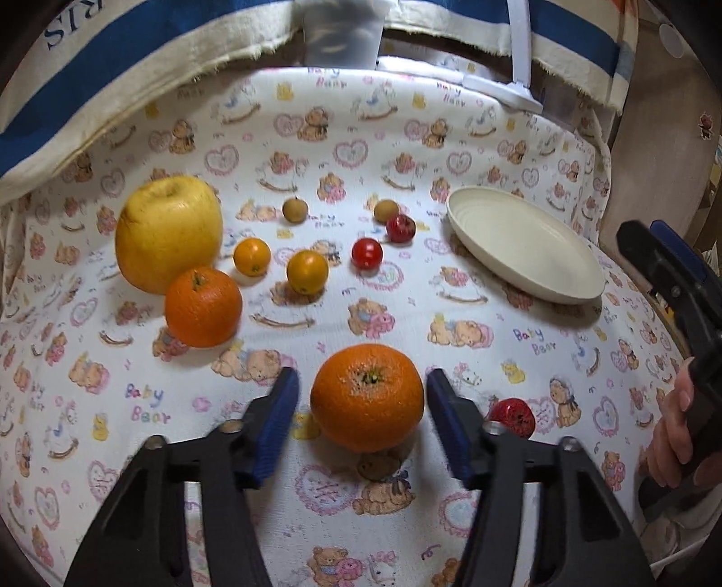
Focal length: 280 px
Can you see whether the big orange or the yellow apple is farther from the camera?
the yellow apple
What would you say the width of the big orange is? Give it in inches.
1.8 inches
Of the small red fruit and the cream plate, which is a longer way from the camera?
the cream plate
